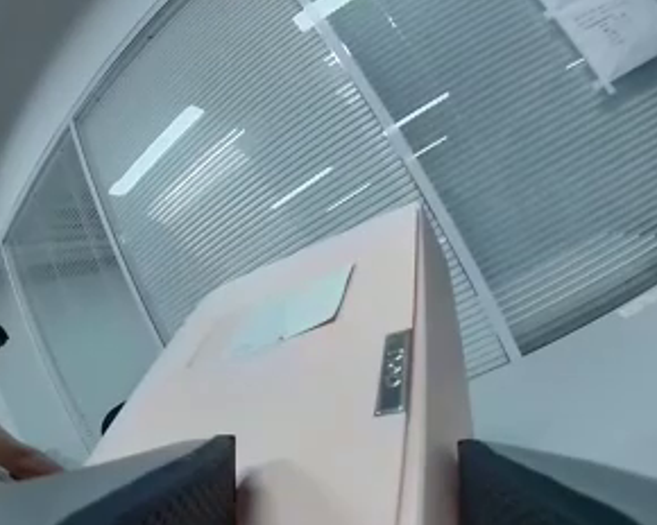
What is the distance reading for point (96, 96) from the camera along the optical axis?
1.215m

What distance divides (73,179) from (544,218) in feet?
5.843

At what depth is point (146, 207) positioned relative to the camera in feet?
3.816

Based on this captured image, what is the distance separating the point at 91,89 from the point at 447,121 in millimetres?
1401

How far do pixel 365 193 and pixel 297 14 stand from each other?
0.591 m

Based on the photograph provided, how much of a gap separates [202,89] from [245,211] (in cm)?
45.1

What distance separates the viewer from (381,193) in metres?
0.883

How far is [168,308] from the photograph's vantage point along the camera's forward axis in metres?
1.181

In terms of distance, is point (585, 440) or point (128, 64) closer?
point (585, 440)

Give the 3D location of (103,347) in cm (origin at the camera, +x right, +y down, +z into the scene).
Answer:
(-102.3, 37.7, 135.3)

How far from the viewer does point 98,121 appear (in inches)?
48.00

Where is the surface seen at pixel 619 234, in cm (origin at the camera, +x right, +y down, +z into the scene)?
(71.1, -7.5, 67.4)

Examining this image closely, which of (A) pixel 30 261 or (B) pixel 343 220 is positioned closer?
(B) pixel 343 220

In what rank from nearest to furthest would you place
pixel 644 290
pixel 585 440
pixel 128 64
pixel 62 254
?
pixel 585 440
pixel 644 290
pixel 128 64
pixel 62 254

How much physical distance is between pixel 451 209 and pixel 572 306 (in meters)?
0.397

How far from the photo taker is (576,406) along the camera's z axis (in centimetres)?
48.1

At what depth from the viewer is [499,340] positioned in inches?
31.32

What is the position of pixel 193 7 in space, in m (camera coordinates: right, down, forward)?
(-0.485, -0.914, 1.015)

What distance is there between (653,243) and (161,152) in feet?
4.952

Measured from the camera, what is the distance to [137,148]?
3.789ft

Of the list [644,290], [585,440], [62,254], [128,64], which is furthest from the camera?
[62,254]

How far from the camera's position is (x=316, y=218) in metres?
0.954

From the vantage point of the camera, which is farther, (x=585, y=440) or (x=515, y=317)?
(x=515, y=317)
